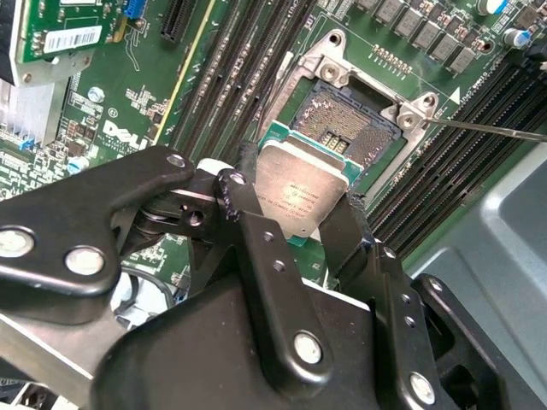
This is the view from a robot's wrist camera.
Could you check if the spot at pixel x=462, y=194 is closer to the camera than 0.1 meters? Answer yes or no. No
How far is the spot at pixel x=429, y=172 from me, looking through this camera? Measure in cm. 18.6 centimeters
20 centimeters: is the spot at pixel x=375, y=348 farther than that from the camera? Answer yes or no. No
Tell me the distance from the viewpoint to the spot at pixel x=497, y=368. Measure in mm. 88 millimeters
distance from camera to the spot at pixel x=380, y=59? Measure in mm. 158 millimeters
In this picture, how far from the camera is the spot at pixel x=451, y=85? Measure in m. 0.163 meters
